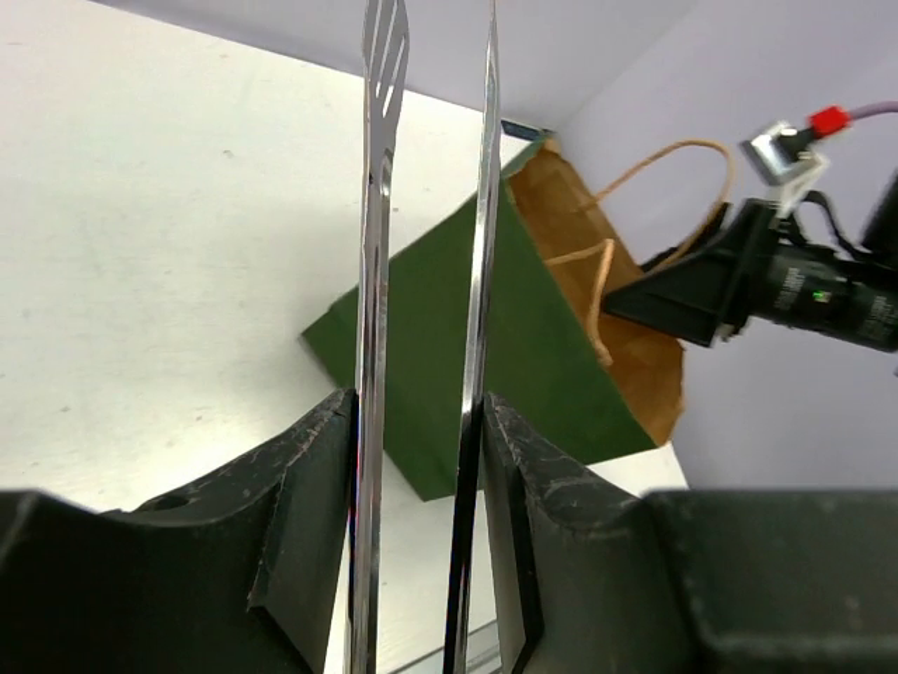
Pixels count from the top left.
distance from fingertips to the dark green paper bag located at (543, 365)? roughly 0.245 meters
